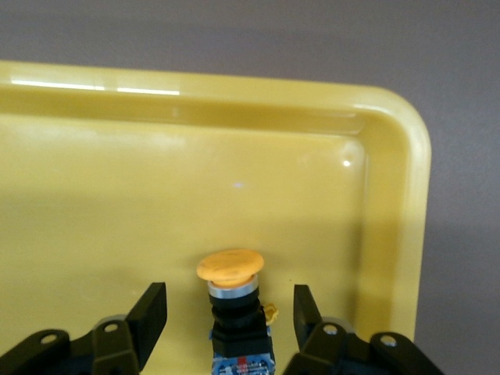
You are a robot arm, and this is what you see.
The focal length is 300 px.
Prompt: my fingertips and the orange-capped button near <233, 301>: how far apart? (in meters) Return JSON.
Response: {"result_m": 0.003}

